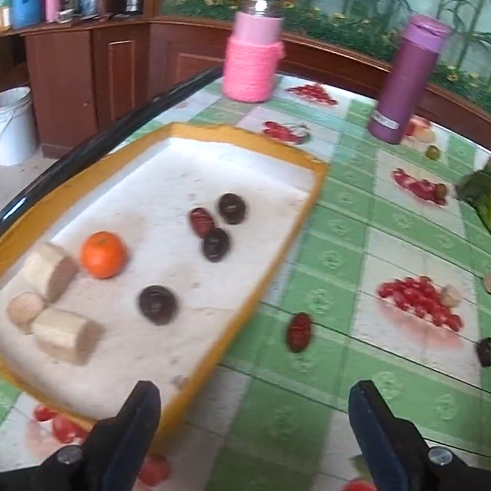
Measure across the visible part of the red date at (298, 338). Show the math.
Physical size ≈ 2.9 cm
Opposite edges: (296, 353), (302, 312)
Apparent size = √((302 − 296)² + (353 − 312)²) = 41 px
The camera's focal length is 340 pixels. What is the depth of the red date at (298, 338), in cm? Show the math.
Depth = focal length × physical size / apparent size = 340 × 2.9 / 41 = 24.0 cm
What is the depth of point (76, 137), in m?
1.359
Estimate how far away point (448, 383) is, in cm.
24.1
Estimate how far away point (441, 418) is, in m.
0.222
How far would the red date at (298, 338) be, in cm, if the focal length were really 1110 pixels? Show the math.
Depth = focal length × physical size / apparent size = 1110 × 2.9 / 41 = 78.5 cm
